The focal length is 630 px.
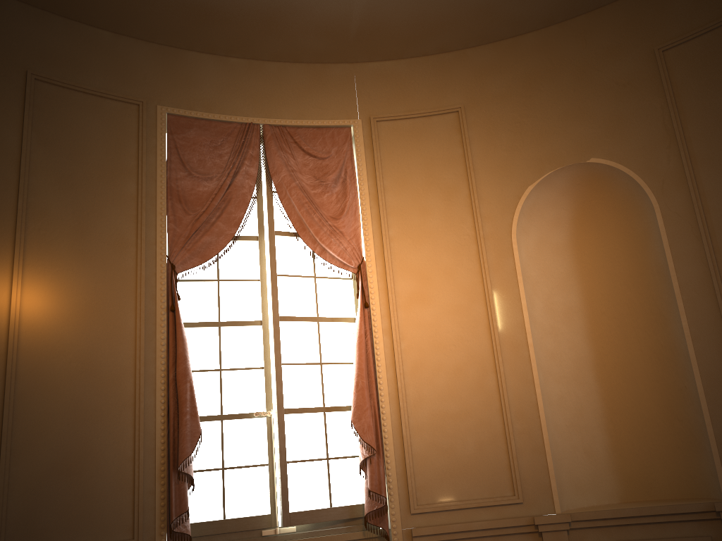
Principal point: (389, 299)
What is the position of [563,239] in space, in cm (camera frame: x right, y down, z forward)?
(128, -44, 462)

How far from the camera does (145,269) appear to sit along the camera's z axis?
12.7 ft

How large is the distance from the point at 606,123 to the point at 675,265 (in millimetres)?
1108

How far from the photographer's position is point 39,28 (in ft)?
12.9

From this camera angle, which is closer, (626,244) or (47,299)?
(47,299)

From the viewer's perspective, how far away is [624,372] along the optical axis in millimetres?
4301

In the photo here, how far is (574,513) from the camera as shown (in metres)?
3.75

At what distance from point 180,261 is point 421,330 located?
162 centimetres

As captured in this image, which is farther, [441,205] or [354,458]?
[441,205]

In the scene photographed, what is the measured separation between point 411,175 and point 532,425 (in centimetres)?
194

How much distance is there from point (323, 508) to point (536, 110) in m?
3.10

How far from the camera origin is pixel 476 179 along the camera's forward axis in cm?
446

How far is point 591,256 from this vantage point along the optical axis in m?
4.56

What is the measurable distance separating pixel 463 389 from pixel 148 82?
296 cm

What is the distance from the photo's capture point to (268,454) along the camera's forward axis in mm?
4020

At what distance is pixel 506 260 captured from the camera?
4.27 m

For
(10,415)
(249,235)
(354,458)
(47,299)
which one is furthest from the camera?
(249,235)

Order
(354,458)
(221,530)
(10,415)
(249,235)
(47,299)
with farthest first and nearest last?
(249,235), (354,458), (221,530), (47,299), (10,415)

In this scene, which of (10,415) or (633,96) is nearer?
(10,415)

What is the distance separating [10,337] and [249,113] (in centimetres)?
217

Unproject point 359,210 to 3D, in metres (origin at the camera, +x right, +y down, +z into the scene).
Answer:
(-0.21, -0.63, 4.47)

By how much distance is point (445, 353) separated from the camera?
4.16m

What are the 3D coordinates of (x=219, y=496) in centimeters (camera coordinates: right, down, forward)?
(-106, 123, 389)
